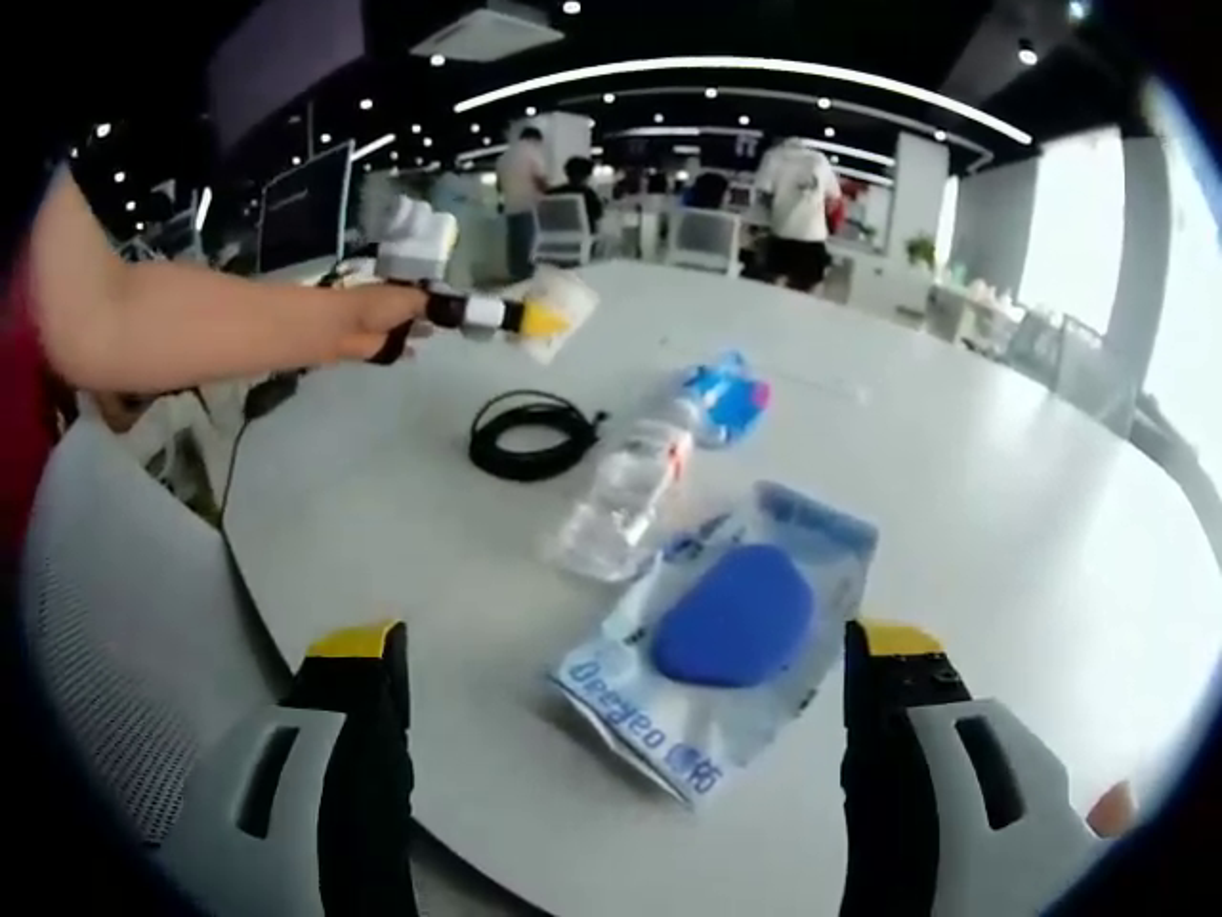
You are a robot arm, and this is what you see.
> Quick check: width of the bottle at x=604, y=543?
5.0 centimetres.
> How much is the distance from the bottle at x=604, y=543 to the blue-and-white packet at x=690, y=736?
12.8 centimetres.
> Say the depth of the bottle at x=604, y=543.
24.7 centimetres.
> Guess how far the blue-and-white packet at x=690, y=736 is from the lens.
15.1 centimetres.
